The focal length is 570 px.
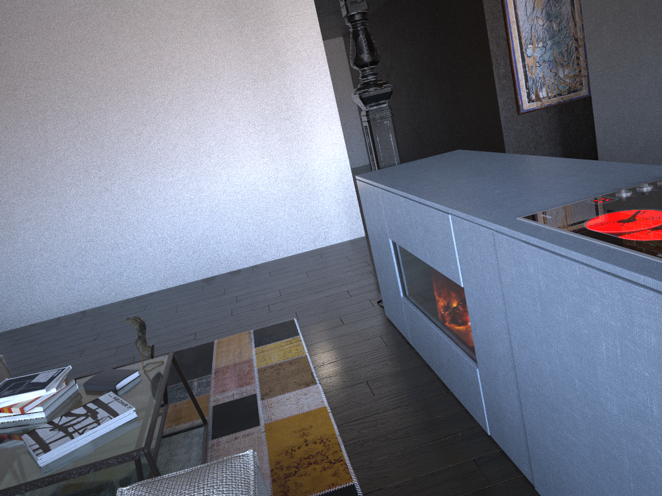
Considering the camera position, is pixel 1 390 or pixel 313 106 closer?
pixel 1 390

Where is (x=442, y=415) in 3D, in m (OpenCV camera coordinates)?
(0.43, 0.63, 2.22)

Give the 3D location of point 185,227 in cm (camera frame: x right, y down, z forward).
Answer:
(-129, -21, 511)

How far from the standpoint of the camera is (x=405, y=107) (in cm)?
812

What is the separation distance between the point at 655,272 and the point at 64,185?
4.84 metres

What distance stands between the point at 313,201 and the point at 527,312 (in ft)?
12.9

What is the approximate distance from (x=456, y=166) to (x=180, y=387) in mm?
1790

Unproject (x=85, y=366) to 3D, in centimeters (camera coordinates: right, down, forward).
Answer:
(-157, 74, 367)

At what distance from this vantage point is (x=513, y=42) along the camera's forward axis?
206 inches

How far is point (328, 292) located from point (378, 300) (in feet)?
1.74

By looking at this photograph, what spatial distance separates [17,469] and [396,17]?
712 centimetres

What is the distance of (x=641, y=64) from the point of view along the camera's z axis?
4025 millimetres

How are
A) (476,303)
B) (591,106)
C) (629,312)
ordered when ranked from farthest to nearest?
(591,106) > (476,303) > (629,312)

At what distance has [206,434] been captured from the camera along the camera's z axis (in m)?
2.41

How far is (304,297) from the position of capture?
4.02 meters

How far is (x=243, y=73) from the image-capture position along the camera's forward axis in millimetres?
4931

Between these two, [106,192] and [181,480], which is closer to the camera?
[181,480]

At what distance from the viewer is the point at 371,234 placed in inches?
122

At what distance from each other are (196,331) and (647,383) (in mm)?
3193

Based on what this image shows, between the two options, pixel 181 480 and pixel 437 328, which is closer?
pixel 181 480

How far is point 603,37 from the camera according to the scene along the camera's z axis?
4.34 meters

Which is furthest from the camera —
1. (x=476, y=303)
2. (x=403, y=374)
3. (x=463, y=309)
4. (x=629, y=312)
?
(x=403, y=374)

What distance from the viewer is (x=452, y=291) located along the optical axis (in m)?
2.05
